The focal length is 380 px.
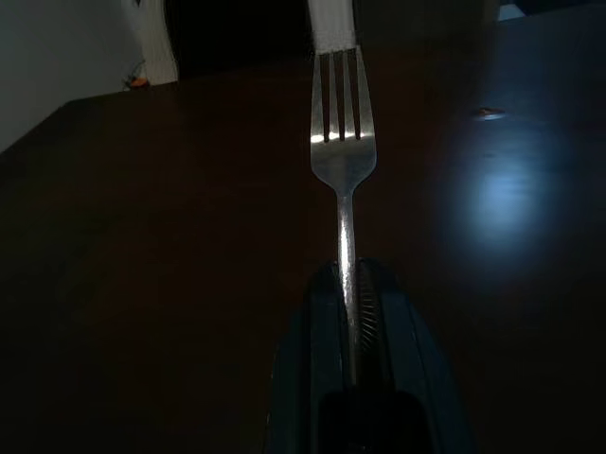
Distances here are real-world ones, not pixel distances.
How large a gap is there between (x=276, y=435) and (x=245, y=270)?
18.2 centimetres

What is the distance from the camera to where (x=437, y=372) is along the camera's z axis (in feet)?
0.232

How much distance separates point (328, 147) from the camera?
0.443 feet

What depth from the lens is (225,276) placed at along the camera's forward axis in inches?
9.61

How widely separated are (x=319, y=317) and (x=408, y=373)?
2.0 centimetres

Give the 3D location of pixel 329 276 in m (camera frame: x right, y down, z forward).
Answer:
(0.007, 0.013, 0.095)

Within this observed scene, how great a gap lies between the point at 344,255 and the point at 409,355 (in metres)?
0.041

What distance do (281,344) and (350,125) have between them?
0.090 m

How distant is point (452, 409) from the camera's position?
2.58 inches

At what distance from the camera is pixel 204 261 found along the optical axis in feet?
0.850

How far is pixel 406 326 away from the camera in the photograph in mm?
75

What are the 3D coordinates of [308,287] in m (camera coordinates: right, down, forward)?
(0.002, 0.016, 0.094)

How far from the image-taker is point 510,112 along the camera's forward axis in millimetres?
326

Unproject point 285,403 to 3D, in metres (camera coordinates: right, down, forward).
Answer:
(-0.003, 0.031, 0.066)

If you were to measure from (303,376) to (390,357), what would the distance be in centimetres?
1.7

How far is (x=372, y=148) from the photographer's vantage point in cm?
13.2

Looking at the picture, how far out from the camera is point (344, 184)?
0.394 feet

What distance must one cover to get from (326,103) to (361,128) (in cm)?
2.9
